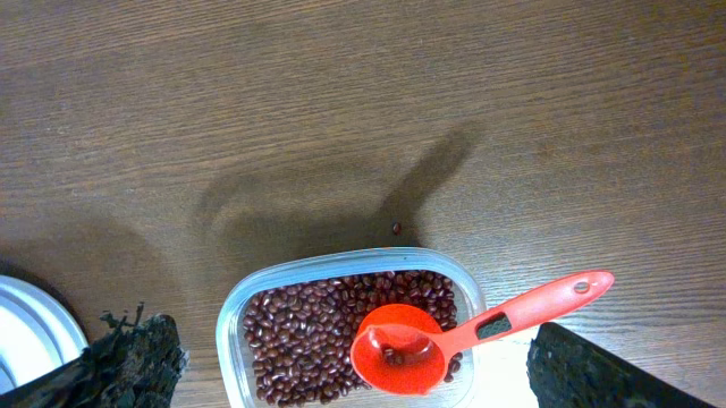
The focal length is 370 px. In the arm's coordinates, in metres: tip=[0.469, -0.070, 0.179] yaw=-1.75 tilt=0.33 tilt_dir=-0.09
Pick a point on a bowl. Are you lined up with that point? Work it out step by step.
Bowl: at (379, 260)
Where the gripper would land: (368, 224)
Gap right in the image ≈ 0.008 m
Gap up in the image ≈ -0.009 m
Image right, in the arm's axes = (cos(yaw), sin(yaw)) = (cos(-1.75), sin(-1.75)) = (-0.178, -0.984)
Image up, in the arm's axes = (-sin(yaw), cos(yaw)) = (0.984, -0.178)
Move = gap right · image right + gap up · image up = 0.008 · (-0.178, -0.984) + (-0.009) · (0.984, -0.178) = (-0.010, -0.006) m
New position = tip + move = (0.469, -0.070) + (-0.010, -0.006) = (0.459, -0.076) m
Length of the move = √((-0.010)² + (-0.006)²) = 0.012 m
Lined up (within 0.02 m)? 0.012 < 0.02, so yes
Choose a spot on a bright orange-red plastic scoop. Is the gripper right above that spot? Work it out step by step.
Bright orange-red plastic scoop: at (397, 328)
Where the gripper would land: (368, 224)
Gap right in the image ≈ 0.020 m
Gap up in the image ≈ -0.060 m
Image right, in the arm's axes = (cos(yaw), sin(yaw)) = (cos(-1.75), sin(-1.75)) = (-0.178, -0.984)
Image up, in the arm's axes = (-sin(yaw), cos(yaw)) = (0.984, -0.178)
Move = gap right · image right + gap up · image up = 0.020 · (-0.178, -0.984) + (-0.060) · (0.984, -0.178) = (-0.063, -0.009) m
New position = tip + move = (0.469, -0.070) + (-0.063, -0.009) = (0.406, -0.079) m
Length of the move = √((-0.063)² + (-0.009)²) = 0.064 m
Lined up (within 0.02 m)? 0.064 ≥ 0.02, so no
